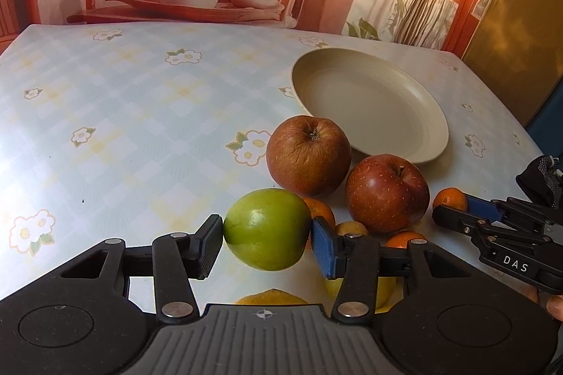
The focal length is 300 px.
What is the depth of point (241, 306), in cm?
6.2
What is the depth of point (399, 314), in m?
0.055
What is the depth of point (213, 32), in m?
0.405
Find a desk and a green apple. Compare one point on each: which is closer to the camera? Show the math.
Desk: at (111, 121), depth ≈ 26.1 cm
Green apple: at (267, 228), depth ≈ 13.2 cm
Depths: 13.2 < 26.1
Answer: green apple
